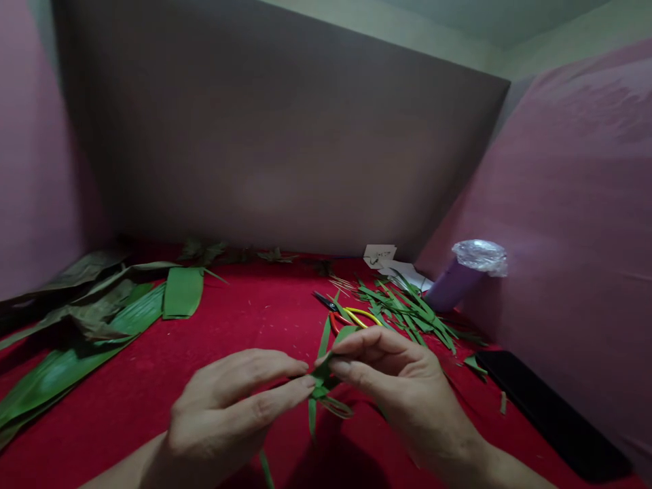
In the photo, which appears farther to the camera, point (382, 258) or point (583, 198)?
point (382, 258)

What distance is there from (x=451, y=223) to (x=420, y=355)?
0.510 meters

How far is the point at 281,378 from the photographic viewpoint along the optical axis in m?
0.156

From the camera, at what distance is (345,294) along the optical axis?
48.4 centimetres

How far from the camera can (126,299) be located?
0.361 metres

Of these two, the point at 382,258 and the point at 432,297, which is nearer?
the point at 432,297

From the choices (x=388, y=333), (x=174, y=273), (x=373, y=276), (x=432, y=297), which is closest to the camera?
(x=388, y=333)

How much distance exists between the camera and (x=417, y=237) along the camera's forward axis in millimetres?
649

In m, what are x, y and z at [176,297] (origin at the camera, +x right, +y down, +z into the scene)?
(-0.264, 0.126, 0.373)

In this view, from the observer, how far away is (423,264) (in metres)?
0.649

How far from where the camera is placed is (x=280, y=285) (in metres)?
0.477

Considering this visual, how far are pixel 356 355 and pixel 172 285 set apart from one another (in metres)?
0.380

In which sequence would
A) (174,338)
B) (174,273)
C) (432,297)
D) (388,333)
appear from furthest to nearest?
(432,297) > (174,273) > (174,338) > (388,333)

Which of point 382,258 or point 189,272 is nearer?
point 189,272

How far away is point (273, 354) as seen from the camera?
172 millimetres

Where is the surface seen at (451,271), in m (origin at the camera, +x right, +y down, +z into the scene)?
(0.263, 0.074, 0.448)

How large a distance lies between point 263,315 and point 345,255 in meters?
0.363

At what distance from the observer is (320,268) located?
56.8 cm

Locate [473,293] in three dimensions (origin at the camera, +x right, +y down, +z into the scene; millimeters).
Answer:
(335, 149, 484)

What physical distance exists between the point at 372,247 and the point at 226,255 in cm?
43.2

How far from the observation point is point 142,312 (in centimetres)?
33.8

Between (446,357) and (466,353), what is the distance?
45 millimetres

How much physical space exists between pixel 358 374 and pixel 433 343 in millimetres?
305
